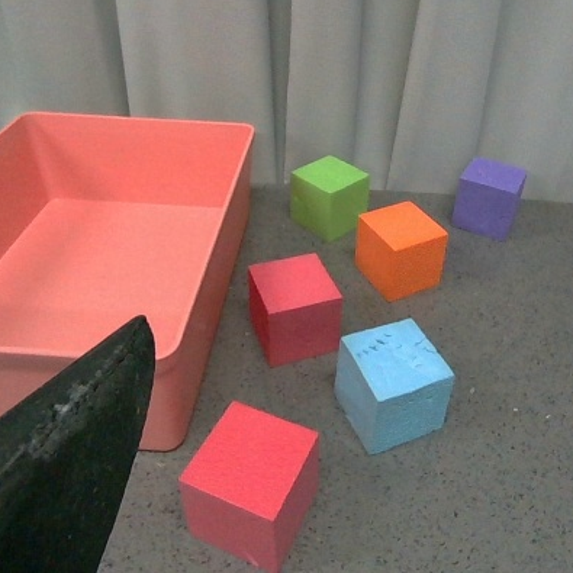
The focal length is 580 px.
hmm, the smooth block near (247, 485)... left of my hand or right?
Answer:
Confirmed: left.
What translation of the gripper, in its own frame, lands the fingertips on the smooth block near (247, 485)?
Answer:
It's 0.060 m to the left, 0.210 m down and 0.125 m forward.
